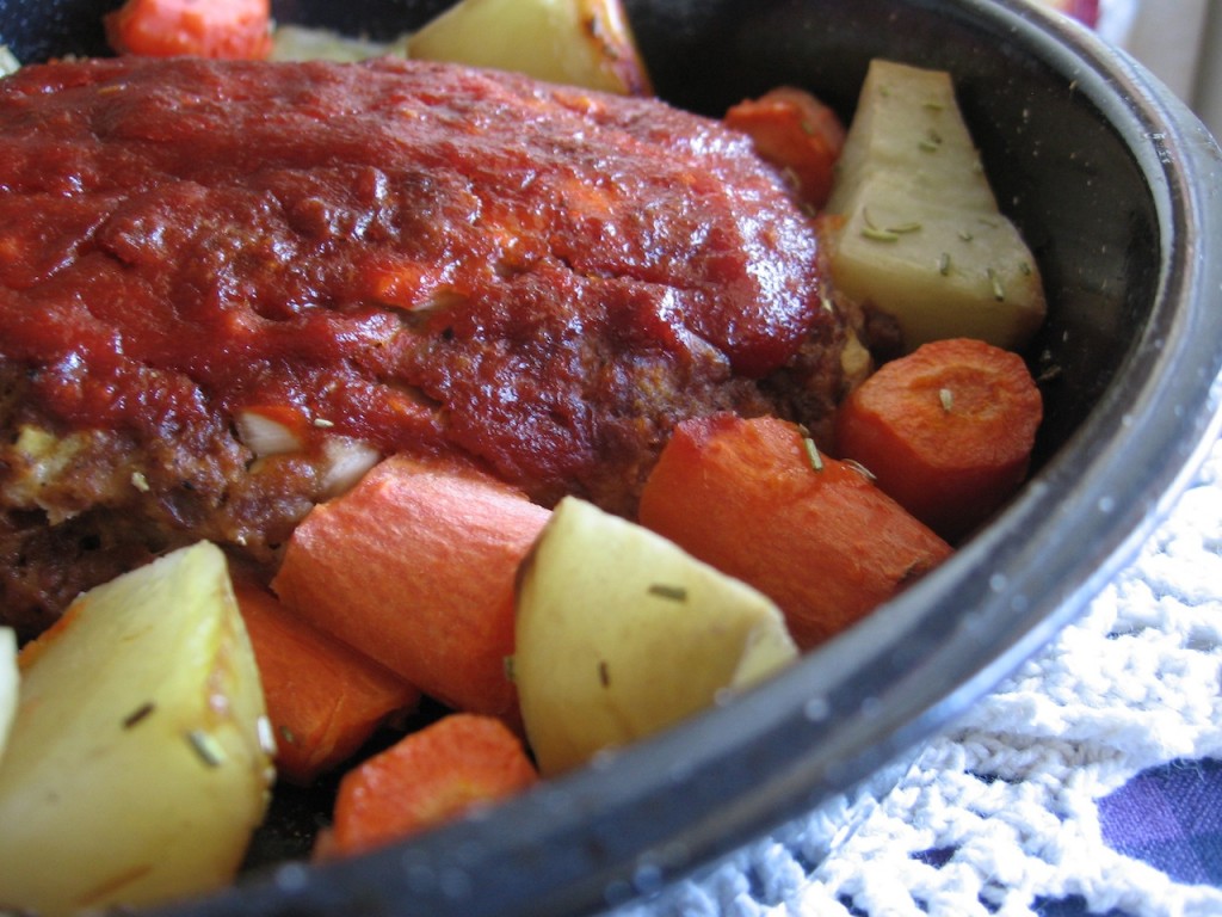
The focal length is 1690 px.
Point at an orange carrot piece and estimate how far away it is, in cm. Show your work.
Position in the image: (785, 519)
Endpoints: (659, 459), (911, 580)
Apparent size = sqrt((911 - 659)^2 + (580 - 459)^2) = 280 px
Real size: about 4.5 cm
Distance from the camera = focal length * real size / apparent size = 1690 * 4.5 / 280 = 27.2 cm
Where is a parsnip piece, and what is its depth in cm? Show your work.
Position in the image: (927, 219)
Endpoints: (871, 62), (999, 346)
Apparent size = sqrt((999 - 871)^2 + (346 - 62)^2) = 312 px
Real size: about 6.0 cm
Distance from the camera = focal length * real size / apparent size = 1690 * 6.0 / 312 = 32.5 cm
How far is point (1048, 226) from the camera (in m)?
0.324
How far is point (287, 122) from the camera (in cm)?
30.4
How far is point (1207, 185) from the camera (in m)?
0.276
